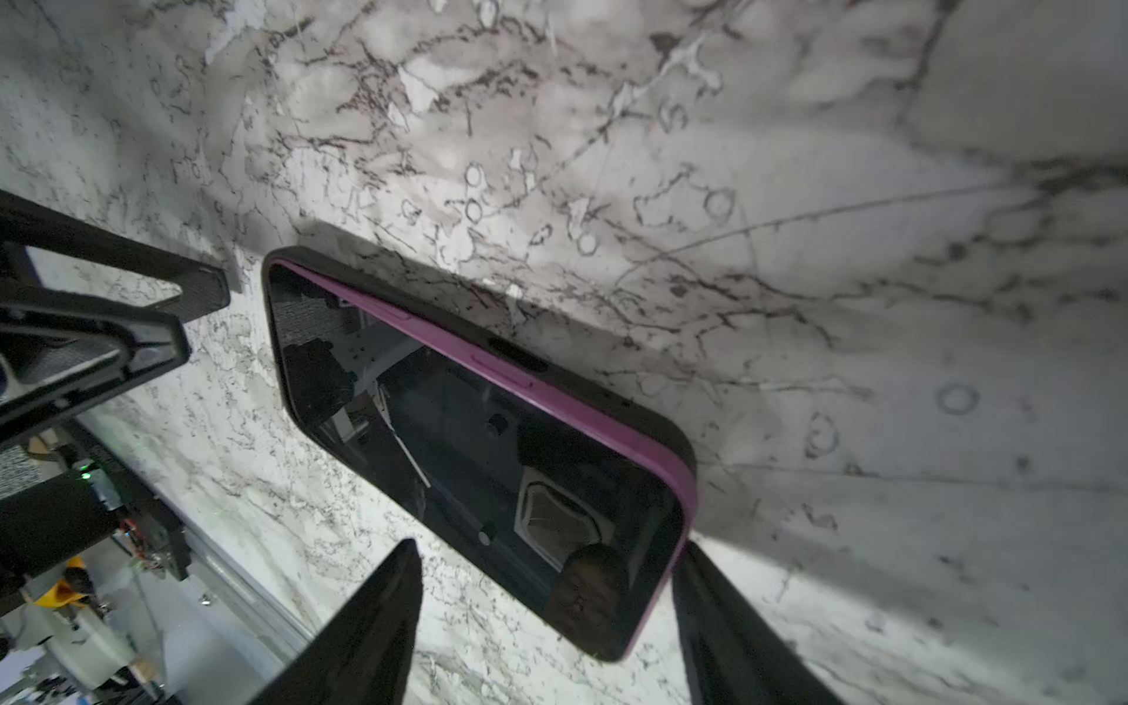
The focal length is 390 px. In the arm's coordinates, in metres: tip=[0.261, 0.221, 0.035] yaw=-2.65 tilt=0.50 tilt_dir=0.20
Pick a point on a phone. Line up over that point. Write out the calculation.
Phone: at (546, 476)
Spot straight below the gripper: (564, 529)
Gap right in the picture: about -0.005 m
Gap up in the picture: about 0.014 m
Picture right, in the arm's axes = (cos(yaw), sin(yaw)) = (cos(-2.65), sin(-2.65)) = (-0.882, -0.472)
Picture up, in the arm's axes = (-sin(yaw), cos(yaw)) = (0.472, -0.882)
Move = gap right * picture right + gap up * picture up = -0.005 * (-0.882, -0.472) + 0.014 * (0.472, -0.882) = (0.011, -0.010) m
New position = tip + move = (0.261, 0.221) + (0.011, -0.010) = (0.272, 0.211) m
Length of the move = sqrt(0.011^2 + (-0.010)^2) = 0.015 m
Already lined up (within 0.02 m)? 0.015 < 0.02, so yes
